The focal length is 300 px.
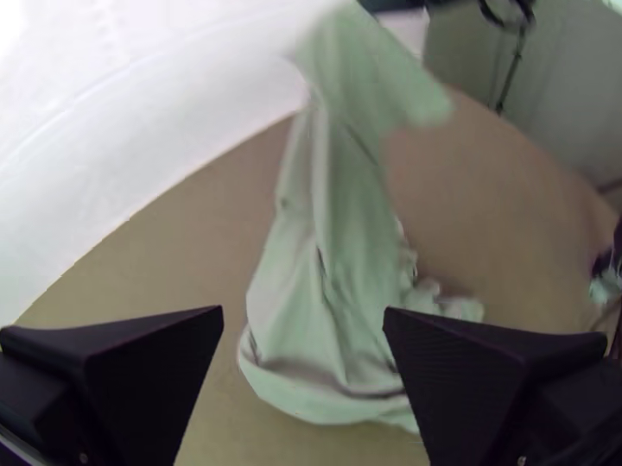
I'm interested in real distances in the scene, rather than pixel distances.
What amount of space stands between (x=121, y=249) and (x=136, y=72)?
0.273 metres

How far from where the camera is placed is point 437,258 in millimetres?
388

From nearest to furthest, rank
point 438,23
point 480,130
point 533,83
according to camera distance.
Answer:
point 480,130 → point 438,23 → point 533,83

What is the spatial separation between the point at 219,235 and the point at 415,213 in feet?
0.953

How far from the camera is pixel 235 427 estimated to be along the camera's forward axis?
0.893ft

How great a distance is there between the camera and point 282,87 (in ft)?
1.817

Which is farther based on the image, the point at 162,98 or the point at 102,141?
the point at 162,98

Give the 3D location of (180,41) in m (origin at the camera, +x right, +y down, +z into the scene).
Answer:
(-0.193, -0.287, 0.346)

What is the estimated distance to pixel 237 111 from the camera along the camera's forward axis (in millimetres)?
513

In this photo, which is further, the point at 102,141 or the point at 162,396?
the point at 102,141

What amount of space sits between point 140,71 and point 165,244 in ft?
0.868

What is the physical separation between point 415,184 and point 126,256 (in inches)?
18.65

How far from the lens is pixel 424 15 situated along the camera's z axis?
0.747m

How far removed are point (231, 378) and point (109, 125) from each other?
0.386 metres

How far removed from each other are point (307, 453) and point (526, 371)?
308 millimetres

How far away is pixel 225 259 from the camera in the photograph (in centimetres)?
39.3

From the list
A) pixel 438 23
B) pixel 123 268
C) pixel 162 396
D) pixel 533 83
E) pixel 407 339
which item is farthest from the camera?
pixel 533 83

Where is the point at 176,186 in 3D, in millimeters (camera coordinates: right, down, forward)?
(-230, -80, 473)

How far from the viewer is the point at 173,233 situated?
419mm

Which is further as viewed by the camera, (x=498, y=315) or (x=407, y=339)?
(x=498, y=315)

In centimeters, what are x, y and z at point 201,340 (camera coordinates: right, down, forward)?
(-3.5, 3.4, 8.6)

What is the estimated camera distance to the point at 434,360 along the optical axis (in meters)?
0.072

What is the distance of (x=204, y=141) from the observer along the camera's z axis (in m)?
0.497
